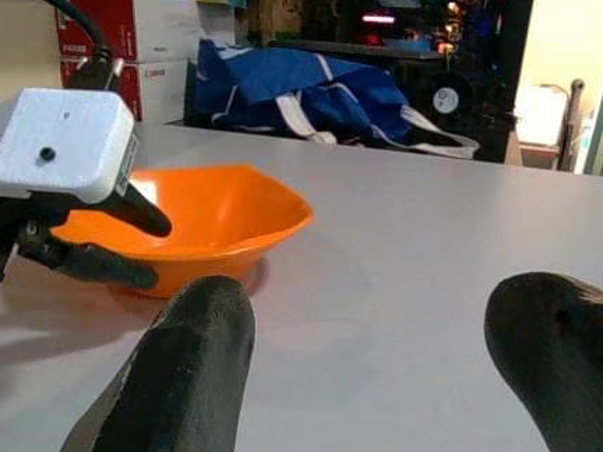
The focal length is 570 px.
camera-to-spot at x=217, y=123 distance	99.4cm.
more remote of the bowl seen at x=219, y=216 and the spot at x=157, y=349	The bowl seen at x=219, y=216.
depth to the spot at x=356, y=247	46.1cm.
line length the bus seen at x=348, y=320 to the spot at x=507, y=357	No bus in view.
